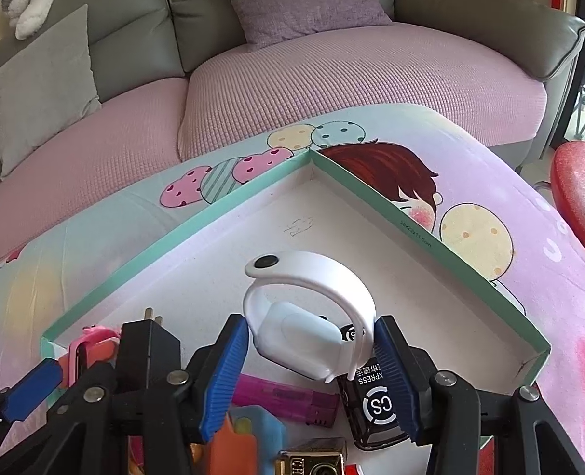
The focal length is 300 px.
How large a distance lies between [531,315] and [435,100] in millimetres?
385

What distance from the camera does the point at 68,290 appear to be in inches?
9.38

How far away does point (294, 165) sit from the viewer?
240 millimetres

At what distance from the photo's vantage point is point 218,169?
0.30 meters

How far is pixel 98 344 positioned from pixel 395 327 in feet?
0.64

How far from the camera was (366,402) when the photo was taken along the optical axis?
0.12 meters

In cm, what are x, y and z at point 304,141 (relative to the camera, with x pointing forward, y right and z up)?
(30.0, 1.2, 10.0)

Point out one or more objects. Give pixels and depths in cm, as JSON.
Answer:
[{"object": "purple lighter", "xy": [283, 400], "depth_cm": 14.4}, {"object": "black toy car", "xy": [375, 409], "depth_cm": 11.7}, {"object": "orange-and-blue toy", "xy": [245, 462], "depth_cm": 10.7}, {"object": "gold lighter", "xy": [312, 472], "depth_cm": 6.7}, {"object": "white watch", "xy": [307, 313], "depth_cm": 13.6}]

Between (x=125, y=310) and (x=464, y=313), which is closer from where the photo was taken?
(x=464, y=313)

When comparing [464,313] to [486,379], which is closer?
[486,379]

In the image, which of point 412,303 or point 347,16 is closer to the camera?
point 412,303

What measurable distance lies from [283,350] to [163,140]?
435mm

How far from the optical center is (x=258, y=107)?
40.4 cm

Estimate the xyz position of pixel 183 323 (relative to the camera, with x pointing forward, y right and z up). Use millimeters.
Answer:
(195, -78, -61)

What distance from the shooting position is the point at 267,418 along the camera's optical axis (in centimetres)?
12.7

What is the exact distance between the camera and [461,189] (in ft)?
0.72

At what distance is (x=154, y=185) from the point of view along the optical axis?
1.027 ft

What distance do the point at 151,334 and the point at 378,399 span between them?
0.419ft
